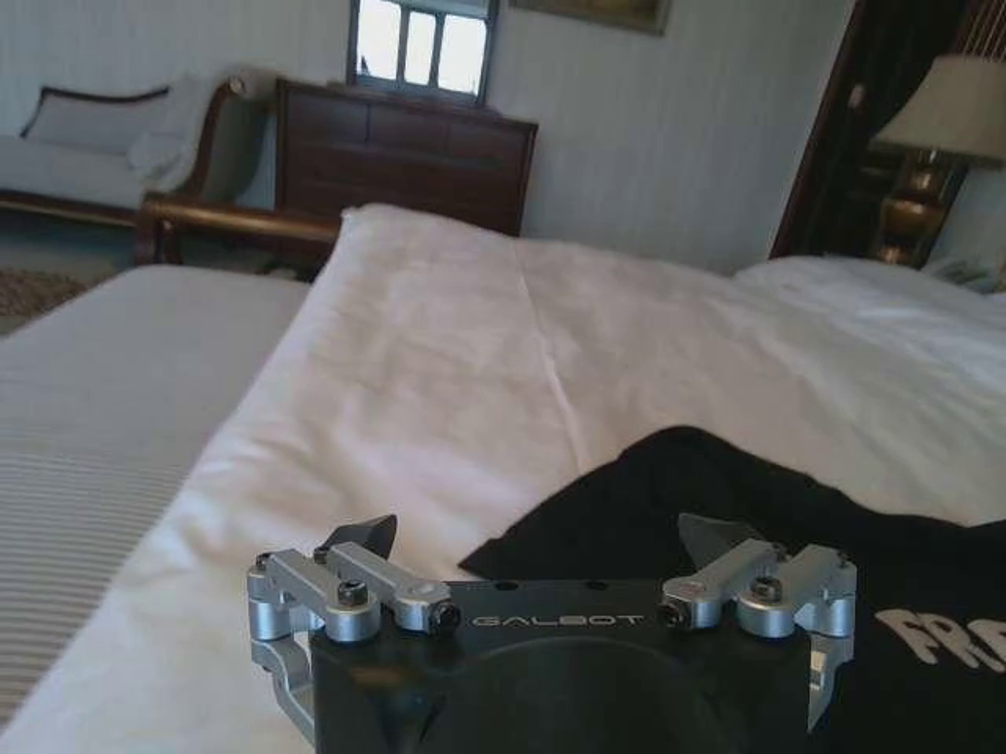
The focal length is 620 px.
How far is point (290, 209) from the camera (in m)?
2.82
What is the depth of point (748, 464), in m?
0.49
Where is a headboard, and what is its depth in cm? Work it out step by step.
Location: (354, 145)
Opposite edges: (277, 145), (528, 170)
Apparent size = √((528 − 277)² + (170 − 145)²) = 252 px
True size ≈ 112.1 cm
Distance = focal length × true size / apparent size = 620 × 112.1 / 252 = 275.8 cm
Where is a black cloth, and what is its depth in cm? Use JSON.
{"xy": [923, 684], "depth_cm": 36.8}
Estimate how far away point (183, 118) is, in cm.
263.3
